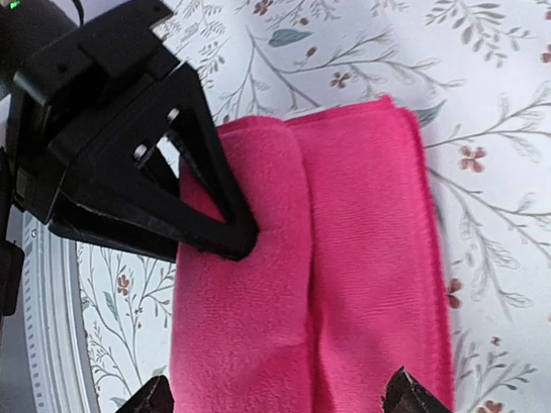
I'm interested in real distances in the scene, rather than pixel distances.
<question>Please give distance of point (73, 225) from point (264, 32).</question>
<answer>approximately 7.3 inches</answer>
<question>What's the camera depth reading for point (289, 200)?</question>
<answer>approximately 6.0 inches</answer>
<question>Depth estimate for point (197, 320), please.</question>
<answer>approximately 5.2 inches</answer>
